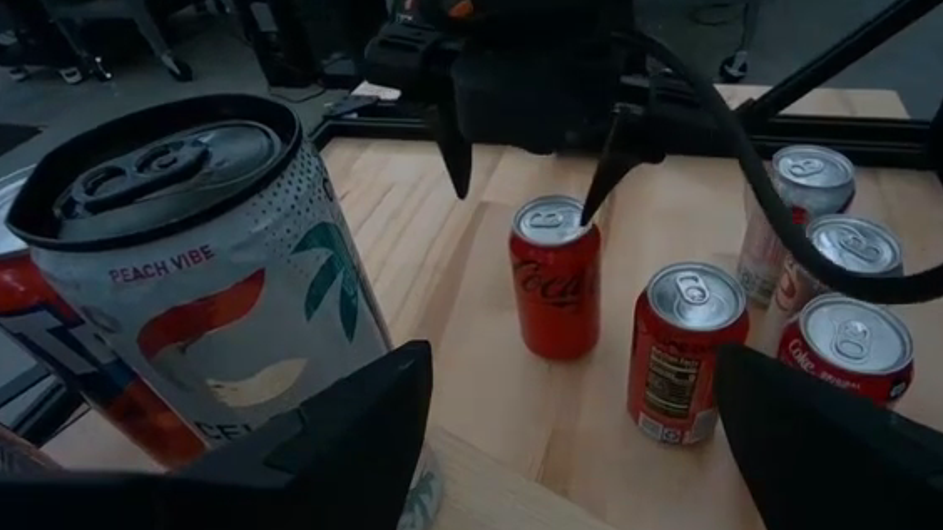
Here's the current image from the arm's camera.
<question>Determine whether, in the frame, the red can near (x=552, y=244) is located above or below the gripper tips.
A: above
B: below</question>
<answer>A: above</answer>
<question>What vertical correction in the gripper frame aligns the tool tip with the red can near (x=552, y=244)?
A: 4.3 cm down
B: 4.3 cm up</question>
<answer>A: 4.3 cm down</answer>
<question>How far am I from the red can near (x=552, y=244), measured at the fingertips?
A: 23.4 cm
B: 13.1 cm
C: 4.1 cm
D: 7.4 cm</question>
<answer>A: 23.4 cm</answer>
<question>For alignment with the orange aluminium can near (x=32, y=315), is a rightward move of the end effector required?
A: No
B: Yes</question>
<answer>A: No</answer>
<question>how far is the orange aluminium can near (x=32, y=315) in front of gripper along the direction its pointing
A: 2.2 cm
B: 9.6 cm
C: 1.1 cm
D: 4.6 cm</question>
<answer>D: 4.6 cm</answer>
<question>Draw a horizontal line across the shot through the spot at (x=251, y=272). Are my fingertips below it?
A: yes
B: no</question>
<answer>A: yes</answer>
